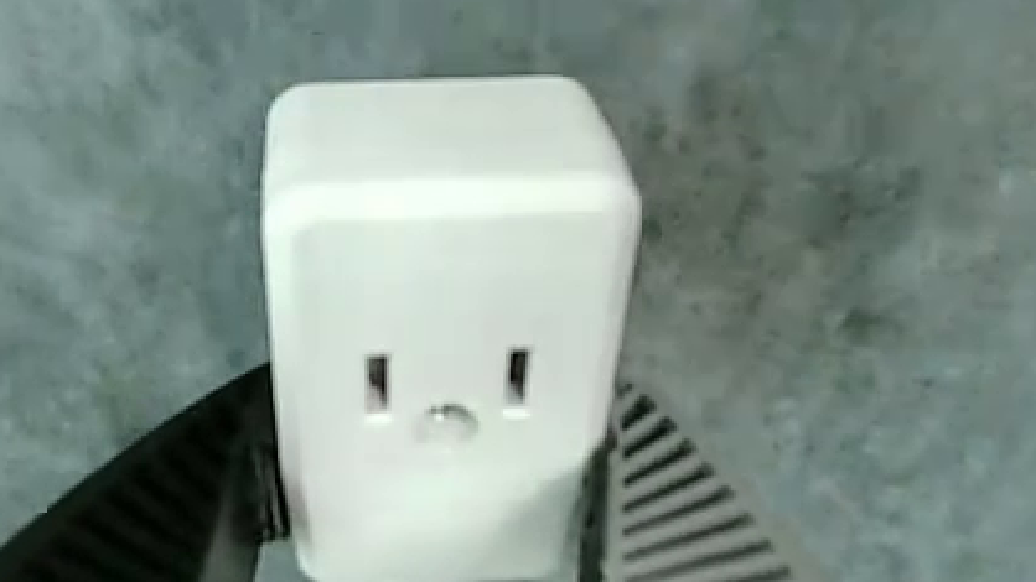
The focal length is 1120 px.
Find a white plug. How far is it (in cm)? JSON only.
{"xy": [449, 216], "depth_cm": 9.0}
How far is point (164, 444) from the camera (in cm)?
10.9
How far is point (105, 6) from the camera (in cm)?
10.9
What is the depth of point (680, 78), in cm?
11.3
